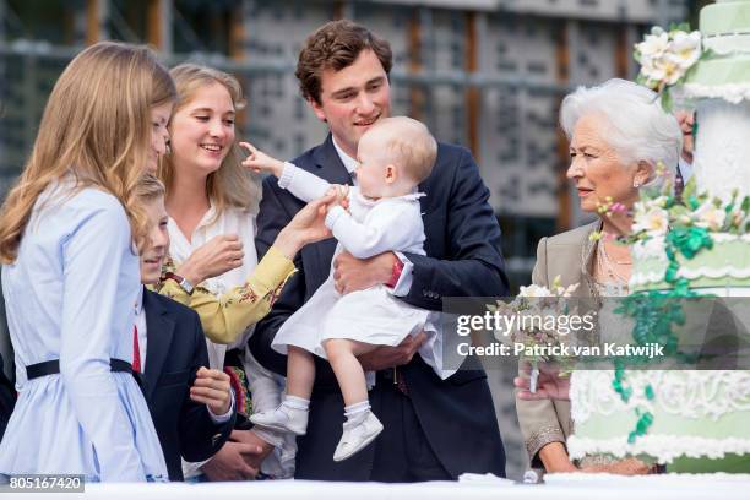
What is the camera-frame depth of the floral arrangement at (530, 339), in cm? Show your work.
Edges: (532, 284), (533, 393)
Real size parallel to the image plane: about 30.5 cm
Size in pixels = sqrt((533 - 532)^2 + (393 - 284)^2) = 109 px
Focal length: about 3740 px
Distance = focal length * real size / size in pixels = 3740 * 30.5 / 109 = 1046.5 cm
